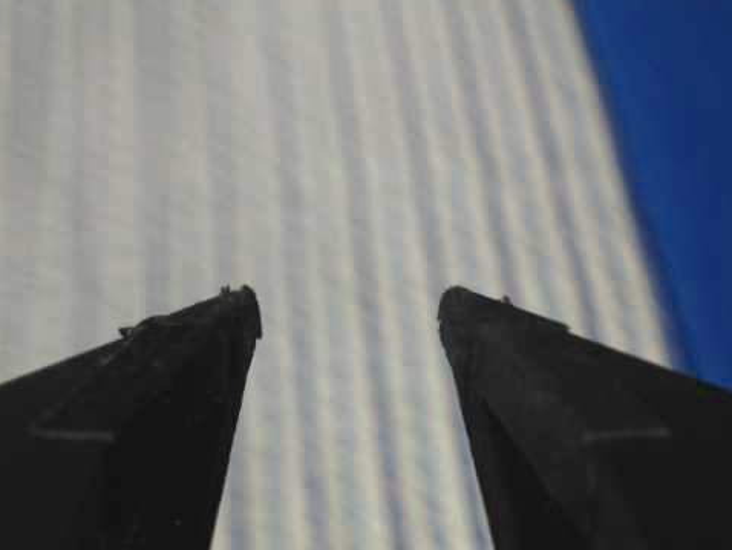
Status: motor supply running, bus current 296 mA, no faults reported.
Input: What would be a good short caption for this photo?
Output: Open gripper above striped material
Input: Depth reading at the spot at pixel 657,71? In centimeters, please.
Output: 44.2 cm.
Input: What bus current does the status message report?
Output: 296 mA
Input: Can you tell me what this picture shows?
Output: Two dark gripper fingers reach in from the bottom over a blurry, pale striped surface that looks like fabric, with a plain area beside it at the upper right.
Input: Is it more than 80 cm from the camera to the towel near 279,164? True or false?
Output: False.
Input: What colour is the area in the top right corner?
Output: Deep blue
